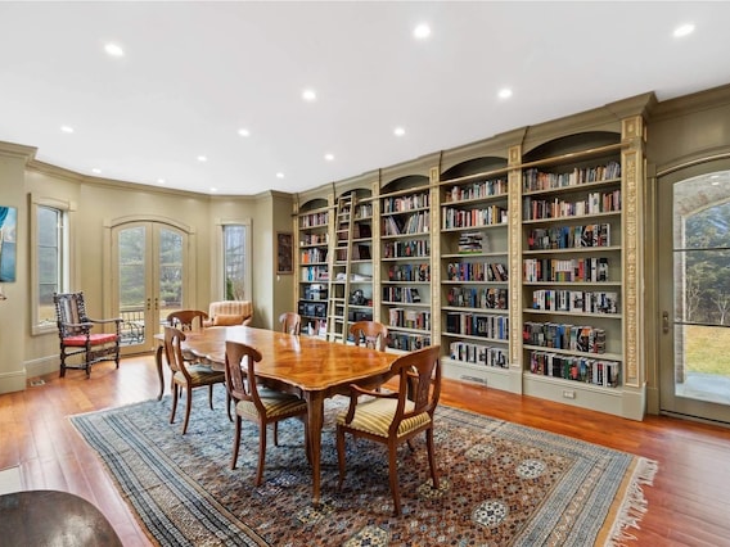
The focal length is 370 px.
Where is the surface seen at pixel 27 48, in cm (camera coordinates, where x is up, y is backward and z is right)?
(155, -257, -231)

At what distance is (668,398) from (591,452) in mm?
1369

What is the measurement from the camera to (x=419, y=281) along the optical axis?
203 inches

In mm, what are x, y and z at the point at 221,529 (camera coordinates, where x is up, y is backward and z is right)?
(-1345, -1955, -751)

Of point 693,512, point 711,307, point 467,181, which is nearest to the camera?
point 693,512

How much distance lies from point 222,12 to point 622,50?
2686 millimetres

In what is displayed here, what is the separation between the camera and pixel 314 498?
7.06 feet

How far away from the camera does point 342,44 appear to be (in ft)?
8.30

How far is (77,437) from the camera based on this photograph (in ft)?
10.2

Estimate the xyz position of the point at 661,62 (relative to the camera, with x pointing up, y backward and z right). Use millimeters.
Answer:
(1575, -2738, 2207)

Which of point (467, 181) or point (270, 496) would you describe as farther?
point (467, 181)

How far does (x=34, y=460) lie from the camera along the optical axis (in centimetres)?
274

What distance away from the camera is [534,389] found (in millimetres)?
4016

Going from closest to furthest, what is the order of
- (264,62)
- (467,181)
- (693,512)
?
(693,512), (264,62), (467,181)

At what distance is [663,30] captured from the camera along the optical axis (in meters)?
2.38

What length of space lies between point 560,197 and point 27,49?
4.81 m

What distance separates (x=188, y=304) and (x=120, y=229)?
1.69 meters

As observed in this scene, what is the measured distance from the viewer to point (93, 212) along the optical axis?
591 centimetres

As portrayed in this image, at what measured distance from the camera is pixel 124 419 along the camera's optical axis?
347 cm

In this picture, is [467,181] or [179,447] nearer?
[179,447]

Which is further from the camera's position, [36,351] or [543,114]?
[36,351]

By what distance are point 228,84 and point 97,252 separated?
442 cm

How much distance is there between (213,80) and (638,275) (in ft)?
13.3
